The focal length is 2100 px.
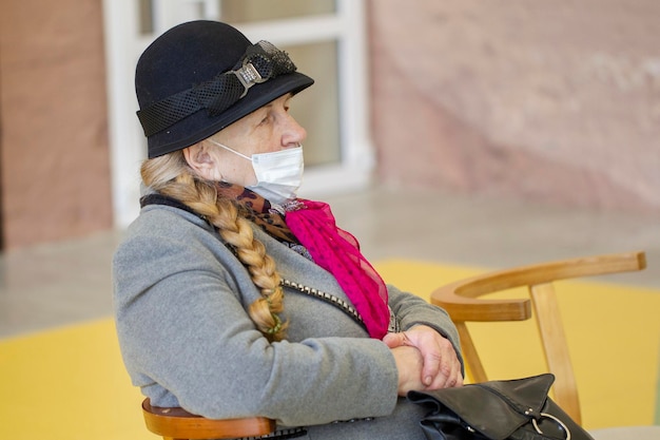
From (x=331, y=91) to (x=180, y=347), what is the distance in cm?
1093

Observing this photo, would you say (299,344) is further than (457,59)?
No

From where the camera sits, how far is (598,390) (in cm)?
694

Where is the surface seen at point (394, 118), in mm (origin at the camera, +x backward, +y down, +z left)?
(-14325, -691, -443)

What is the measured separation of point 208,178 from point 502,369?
3460 mm

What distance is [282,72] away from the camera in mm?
3751

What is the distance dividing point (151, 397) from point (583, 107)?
9221 mm

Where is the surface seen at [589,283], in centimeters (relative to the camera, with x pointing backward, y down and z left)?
(-943, 28, -117)

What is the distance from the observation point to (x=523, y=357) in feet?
24.4

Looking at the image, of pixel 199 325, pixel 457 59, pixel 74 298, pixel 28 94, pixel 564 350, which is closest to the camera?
pixel 199 325

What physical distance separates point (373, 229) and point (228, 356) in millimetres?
8818

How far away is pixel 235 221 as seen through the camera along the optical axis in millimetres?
3581

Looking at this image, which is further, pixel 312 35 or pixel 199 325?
pixel 312 35

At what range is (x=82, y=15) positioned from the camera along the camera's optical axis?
38.9 ft

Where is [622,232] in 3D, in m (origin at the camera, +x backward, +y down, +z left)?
(-11.47, 0.07, -1.60)

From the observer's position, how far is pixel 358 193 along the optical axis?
46.0 ft

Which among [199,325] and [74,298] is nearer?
[199,325]

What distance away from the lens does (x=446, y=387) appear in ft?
11.6

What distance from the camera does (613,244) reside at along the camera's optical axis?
433 inches

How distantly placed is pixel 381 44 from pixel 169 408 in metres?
11.0

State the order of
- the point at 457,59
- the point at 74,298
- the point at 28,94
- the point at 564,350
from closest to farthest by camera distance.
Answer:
the point at 564,350 < the point at 74,298 < the point at 28,94 < the point at 457,59

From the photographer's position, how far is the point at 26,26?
1145cm

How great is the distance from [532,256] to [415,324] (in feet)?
22.1
